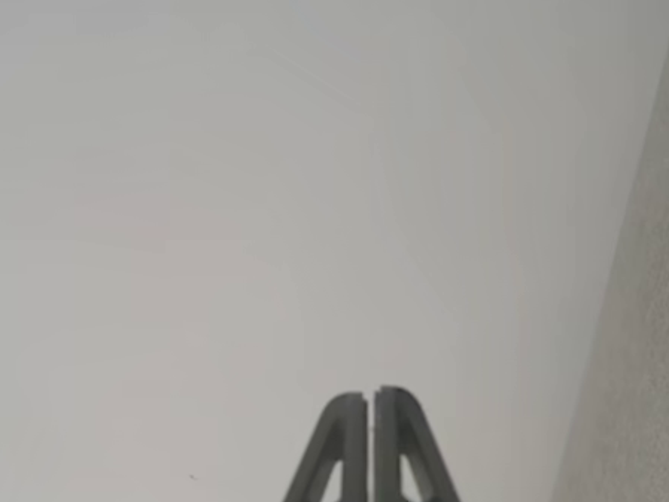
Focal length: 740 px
viewer distance to pixel column 537, row 107 (metres): 0.497
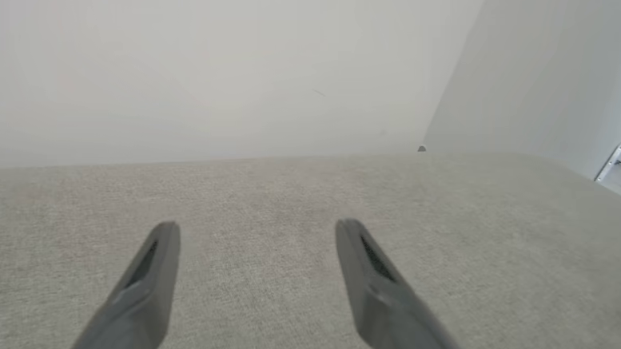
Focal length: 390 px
viewer distance to pixel column 365, row 120 (metres): 0.672
